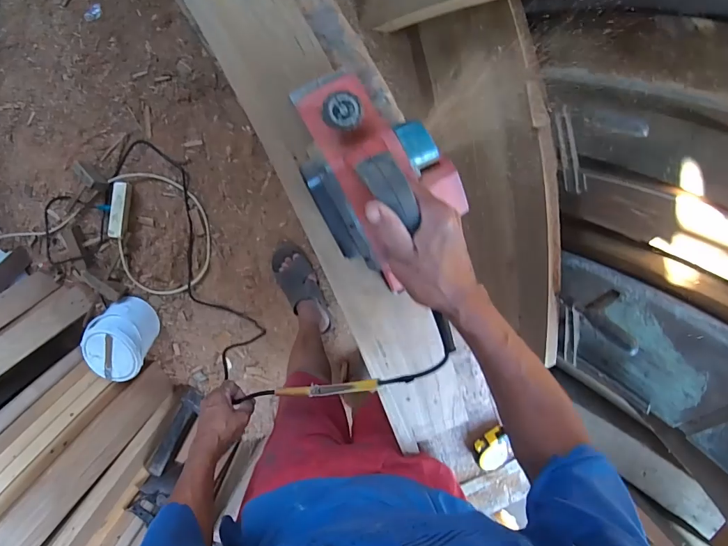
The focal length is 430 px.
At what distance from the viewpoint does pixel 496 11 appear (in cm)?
64.3

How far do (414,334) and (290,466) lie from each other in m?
0.275

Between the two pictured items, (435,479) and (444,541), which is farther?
(435,479)

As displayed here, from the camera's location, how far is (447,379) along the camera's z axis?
0.629m

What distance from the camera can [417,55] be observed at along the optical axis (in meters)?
0.900

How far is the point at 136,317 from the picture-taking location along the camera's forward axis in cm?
105.8

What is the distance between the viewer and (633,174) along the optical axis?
61.7 cm

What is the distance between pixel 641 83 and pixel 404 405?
2.042 ft

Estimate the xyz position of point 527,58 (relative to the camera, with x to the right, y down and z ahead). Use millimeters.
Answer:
(301, -363, 639)

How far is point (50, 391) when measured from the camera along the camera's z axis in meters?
0.907

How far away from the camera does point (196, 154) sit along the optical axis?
3.576ft

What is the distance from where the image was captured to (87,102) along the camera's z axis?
99.9 centimetres

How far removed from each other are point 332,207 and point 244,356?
3.044ft

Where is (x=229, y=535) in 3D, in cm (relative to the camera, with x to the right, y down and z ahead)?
(-17.6, 38.2, 51.5)

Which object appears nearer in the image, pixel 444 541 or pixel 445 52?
pixel 444 541

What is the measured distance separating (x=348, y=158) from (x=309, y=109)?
0.249 feet

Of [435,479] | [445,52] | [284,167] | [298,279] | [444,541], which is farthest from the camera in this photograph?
[298,279]

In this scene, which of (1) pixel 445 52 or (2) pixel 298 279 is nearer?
(1) pixel 445 52

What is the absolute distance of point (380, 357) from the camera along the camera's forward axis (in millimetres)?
594

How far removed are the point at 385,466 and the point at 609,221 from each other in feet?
2.042

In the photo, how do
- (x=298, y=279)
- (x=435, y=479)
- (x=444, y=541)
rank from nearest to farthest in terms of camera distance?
1. (x=444, y=541)
2. (x=435, y=479)
3. (x=298, y=279)

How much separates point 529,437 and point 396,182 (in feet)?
0.914

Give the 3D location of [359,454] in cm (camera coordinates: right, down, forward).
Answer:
(0.2, 28.3, 63.8)
